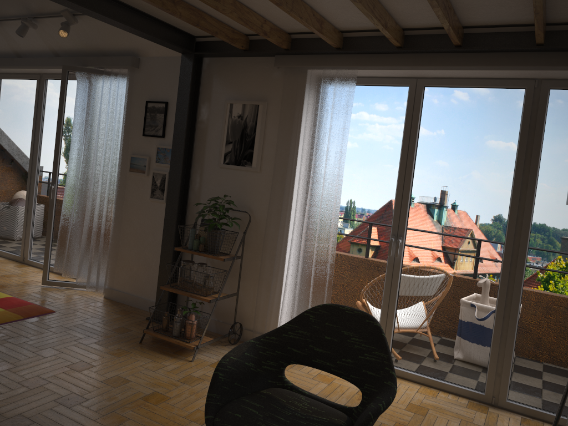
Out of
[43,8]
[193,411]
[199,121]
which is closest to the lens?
[193,411]

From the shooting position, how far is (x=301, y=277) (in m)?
3.73

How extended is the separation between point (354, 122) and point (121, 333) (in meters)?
2.51

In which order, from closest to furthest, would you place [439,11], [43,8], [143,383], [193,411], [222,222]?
[439,11] → [193,411] → [143,383] → [222,222] → [43,8]

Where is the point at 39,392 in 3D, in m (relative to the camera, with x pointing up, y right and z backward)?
(-1.17, -1.43, -2.86)

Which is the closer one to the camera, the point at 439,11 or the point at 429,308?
the point at 439,11

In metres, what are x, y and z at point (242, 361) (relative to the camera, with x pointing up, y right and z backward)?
(-0.76, -0.19, -2.20)

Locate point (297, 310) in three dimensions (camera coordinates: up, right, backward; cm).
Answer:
(-90, 10, -373)

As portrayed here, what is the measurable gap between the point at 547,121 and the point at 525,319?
134cm

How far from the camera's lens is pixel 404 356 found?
3.69 metres

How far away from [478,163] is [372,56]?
1071 mm

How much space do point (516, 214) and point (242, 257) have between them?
80.8 inches

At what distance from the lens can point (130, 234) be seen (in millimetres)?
4729

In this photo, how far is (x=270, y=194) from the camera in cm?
396

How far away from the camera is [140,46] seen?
4.59m

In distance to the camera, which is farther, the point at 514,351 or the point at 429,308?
the point at 429,308

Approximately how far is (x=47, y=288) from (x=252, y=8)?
138 inches

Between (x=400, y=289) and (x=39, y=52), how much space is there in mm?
4494

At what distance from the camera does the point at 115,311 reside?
4475 mm

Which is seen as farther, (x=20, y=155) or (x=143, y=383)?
(x=20, y=155)

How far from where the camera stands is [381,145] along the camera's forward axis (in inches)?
150

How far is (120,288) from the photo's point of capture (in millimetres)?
4780

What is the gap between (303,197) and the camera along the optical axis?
382 centimetres
